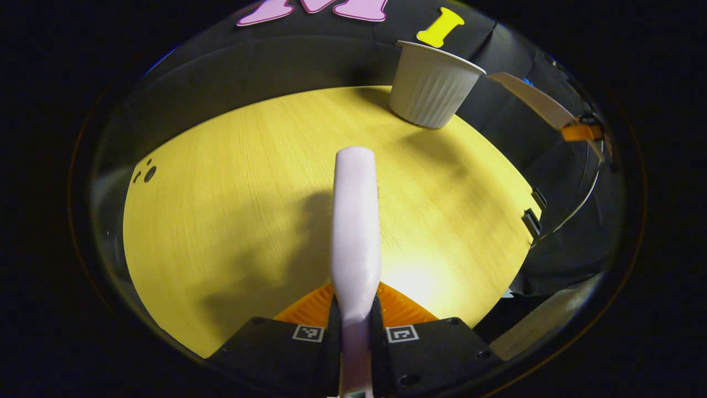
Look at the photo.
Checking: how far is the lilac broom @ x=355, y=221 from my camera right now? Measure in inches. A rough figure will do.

5 in

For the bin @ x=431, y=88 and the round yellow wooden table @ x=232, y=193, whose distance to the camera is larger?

The bin

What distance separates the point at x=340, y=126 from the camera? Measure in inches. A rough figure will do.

11 in

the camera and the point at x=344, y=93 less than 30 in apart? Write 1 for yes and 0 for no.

1

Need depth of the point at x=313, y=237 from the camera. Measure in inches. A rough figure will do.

7 in

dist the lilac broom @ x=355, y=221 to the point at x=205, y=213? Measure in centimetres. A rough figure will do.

21 cm

